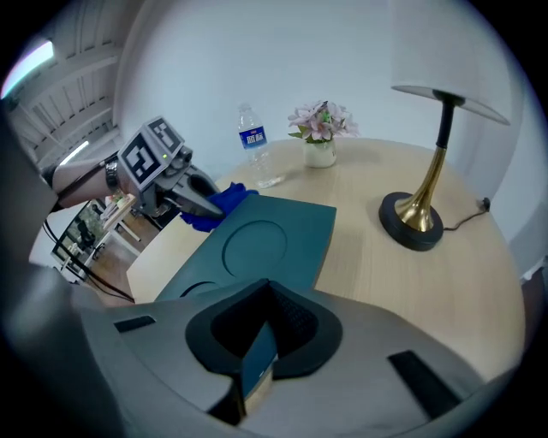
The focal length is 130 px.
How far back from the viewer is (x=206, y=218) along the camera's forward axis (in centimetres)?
22.2

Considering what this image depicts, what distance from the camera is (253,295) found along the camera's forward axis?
0.081 metres

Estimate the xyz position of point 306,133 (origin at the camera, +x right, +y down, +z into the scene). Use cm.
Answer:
(9.5, -22.6, 31.0)

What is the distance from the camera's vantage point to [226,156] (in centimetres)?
104.9

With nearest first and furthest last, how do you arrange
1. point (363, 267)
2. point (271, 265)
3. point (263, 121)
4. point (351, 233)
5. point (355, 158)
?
point (271, 265) < point (363, 267) < point (351, 233) < point (355, 158) < point (263, 121)

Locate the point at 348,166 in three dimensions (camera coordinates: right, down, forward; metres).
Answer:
(0.246, -0.159, 0.357)

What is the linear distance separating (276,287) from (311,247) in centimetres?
6.4

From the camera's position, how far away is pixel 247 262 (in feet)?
0.458

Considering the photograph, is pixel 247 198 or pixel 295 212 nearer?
pixel 295 212

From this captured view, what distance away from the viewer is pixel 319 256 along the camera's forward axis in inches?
5.09

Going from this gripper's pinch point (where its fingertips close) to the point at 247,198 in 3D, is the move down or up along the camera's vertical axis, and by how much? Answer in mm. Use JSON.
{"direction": "up", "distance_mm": 83}

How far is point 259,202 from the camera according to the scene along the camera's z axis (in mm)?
204

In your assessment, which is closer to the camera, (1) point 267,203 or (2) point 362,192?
(1) point 267,203

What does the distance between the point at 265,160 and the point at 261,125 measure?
0.088m

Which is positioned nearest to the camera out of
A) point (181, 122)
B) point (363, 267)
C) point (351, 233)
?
point (363, 267)

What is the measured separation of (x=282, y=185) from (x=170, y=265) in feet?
1.151

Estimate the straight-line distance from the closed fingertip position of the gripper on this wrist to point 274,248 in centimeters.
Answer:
4.2

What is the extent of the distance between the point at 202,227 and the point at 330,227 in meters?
0.221

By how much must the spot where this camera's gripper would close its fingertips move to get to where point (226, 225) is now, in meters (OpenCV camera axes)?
(-0.057, -0.040, 0.072)

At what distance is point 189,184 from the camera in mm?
193

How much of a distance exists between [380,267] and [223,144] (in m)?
1.209

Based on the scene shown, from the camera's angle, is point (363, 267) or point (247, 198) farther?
point (247, 198)

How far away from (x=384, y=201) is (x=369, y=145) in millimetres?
459

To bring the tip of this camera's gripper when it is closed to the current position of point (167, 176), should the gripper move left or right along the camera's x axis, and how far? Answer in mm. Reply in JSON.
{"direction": "left", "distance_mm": 148}

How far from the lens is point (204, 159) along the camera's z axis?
119.6 cm

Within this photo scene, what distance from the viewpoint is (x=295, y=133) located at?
13.68 inches

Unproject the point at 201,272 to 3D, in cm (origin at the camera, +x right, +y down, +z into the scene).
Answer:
(-8.4, 6.8, 13.9)
